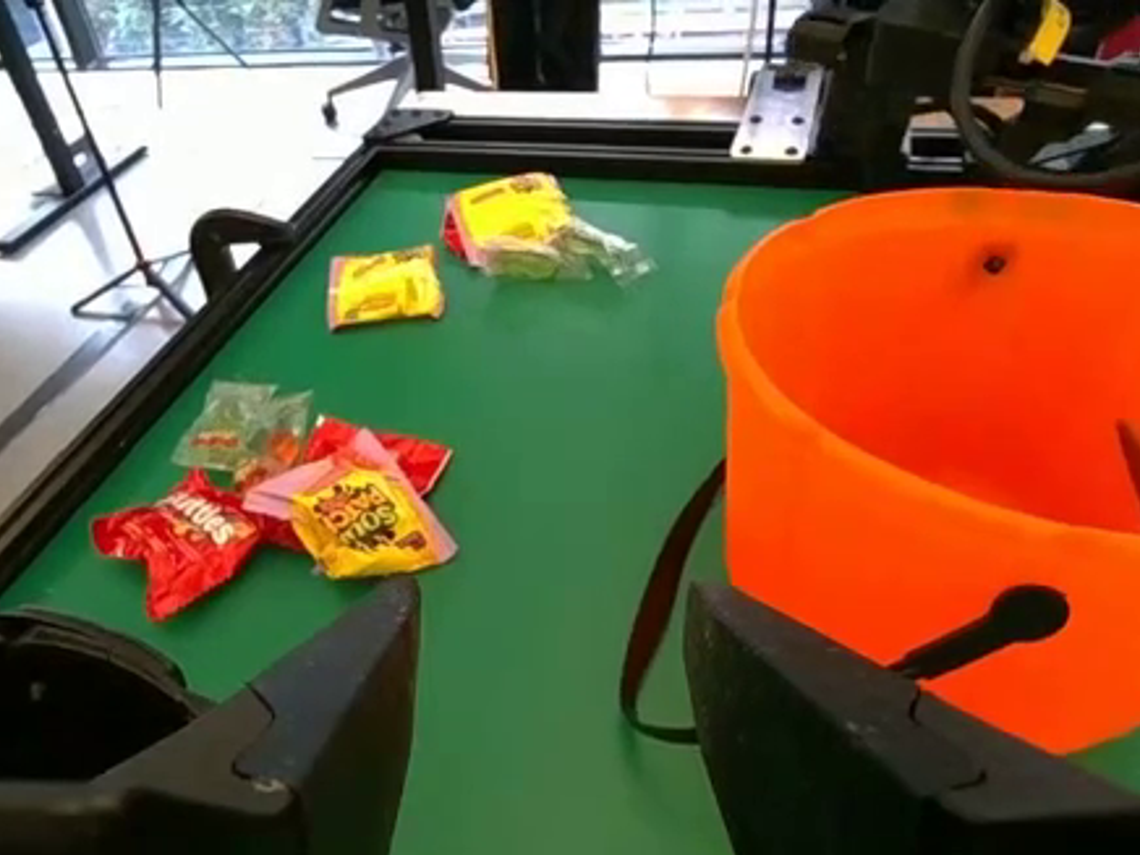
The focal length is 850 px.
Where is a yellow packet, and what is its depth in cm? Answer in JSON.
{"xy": [383, 286], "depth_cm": 54.4}
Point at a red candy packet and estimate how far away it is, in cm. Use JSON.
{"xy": [192, 534], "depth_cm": 39.2}
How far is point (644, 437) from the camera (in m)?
0.43
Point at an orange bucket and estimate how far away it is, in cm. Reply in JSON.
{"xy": [1000, 343], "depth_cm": 32.8}
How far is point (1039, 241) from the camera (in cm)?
30.4
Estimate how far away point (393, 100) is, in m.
3.04
